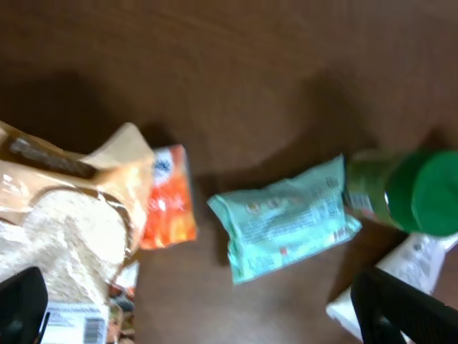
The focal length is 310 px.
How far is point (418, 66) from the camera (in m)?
0.32
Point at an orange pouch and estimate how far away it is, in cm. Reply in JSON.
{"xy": [172, 224], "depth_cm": 24.2}
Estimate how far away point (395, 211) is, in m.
0.24
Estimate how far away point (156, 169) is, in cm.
23.5
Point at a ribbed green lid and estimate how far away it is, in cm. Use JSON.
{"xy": [434, 187], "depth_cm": 22.7}
